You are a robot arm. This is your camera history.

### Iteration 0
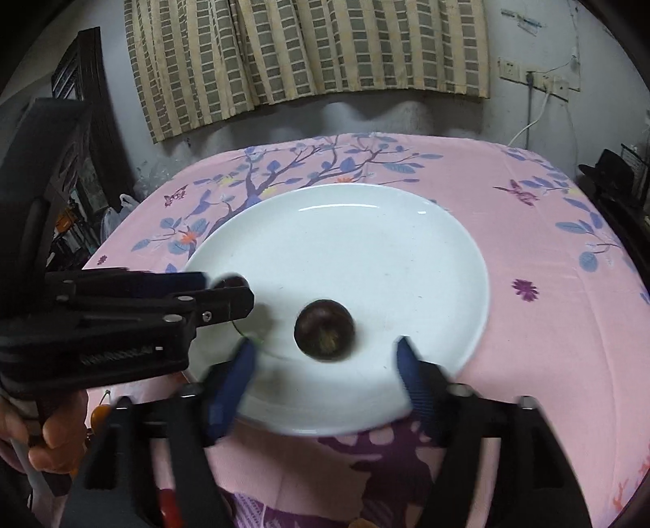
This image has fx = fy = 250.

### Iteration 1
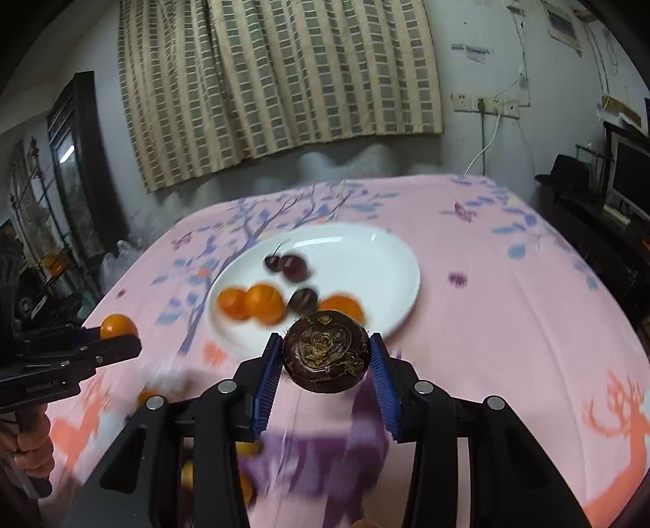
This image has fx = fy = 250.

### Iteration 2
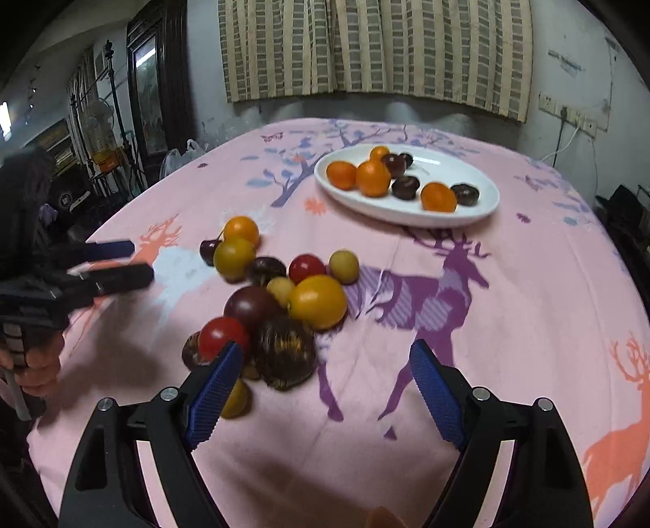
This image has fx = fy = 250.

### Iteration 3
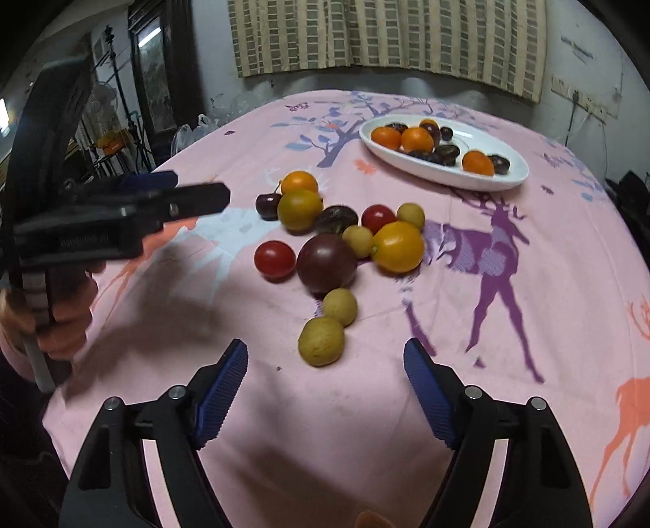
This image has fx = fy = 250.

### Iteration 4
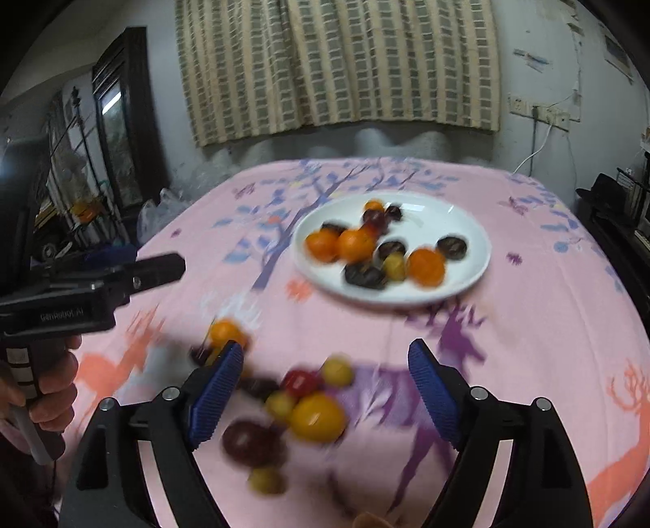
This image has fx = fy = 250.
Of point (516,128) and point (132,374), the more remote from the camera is point (516,128).
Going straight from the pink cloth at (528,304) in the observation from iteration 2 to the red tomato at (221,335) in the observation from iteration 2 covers 244 mm.
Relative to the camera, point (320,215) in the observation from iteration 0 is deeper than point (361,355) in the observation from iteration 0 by 109 mm.
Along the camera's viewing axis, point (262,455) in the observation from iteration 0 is 121 mm out.
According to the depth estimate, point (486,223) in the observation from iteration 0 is 233 mm from the camera.
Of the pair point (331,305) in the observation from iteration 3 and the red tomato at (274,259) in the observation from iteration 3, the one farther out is the red tomato at (274,259) in the observation from iteration 3.
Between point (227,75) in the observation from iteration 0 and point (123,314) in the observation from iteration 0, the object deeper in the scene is point (227,75) in the observation from iteration 0.
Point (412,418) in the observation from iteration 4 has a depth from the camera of 161 mm.
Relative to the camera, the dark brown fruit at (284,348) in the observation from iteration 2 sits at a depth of 134 mm.
